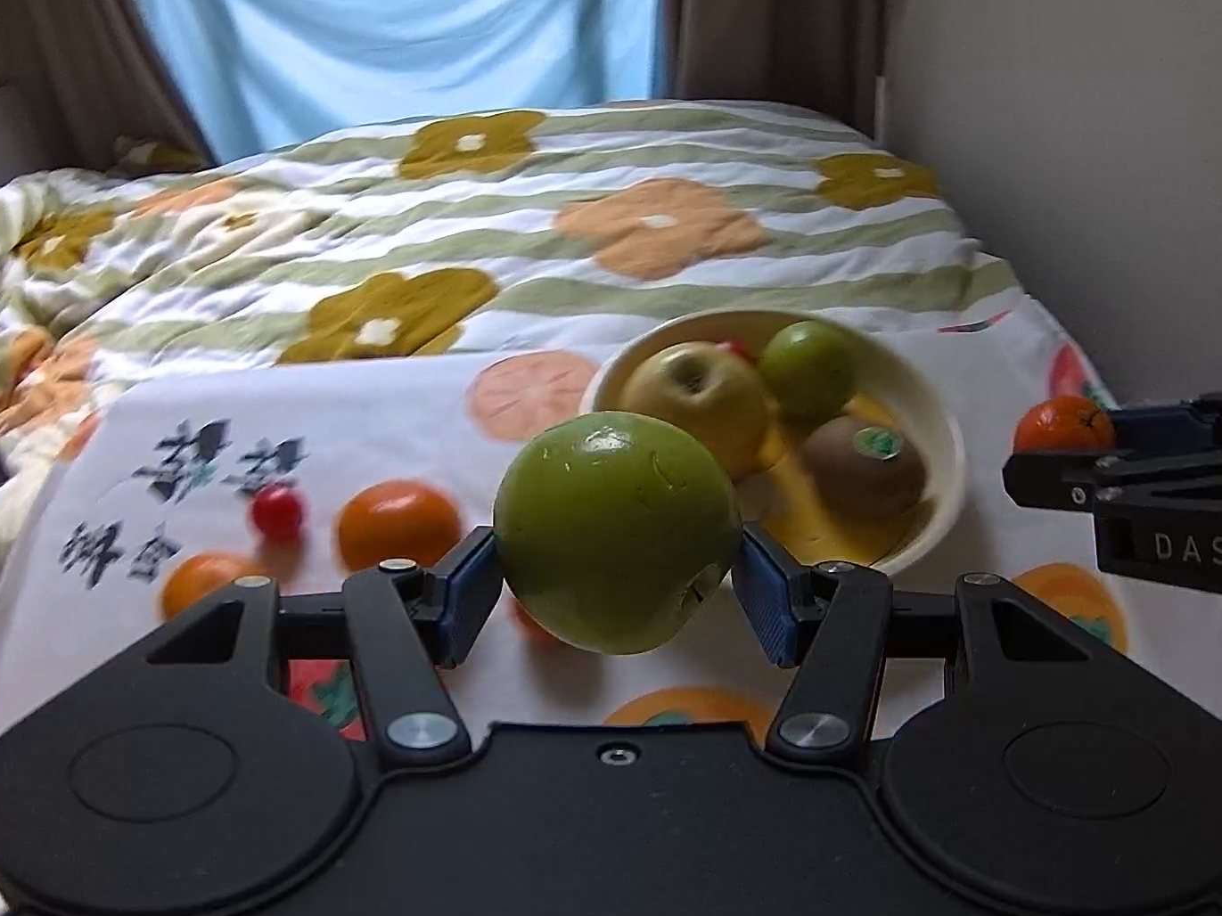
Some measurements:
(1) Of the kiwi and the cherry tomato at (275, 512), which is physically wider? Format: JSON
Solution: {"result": "kiwi"}
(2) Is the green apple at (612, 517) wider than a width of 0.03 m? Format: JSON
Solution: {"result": true}
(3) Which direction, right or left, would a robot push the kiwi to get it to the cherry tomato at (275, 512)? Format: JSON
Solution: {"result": "left"}
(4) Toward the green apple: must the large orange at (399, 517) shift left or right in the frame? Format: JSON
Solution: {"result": "right"}
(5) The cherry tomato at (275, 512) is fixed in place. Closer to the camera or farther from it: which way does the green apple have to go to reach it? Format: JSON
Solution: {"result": "farther"}
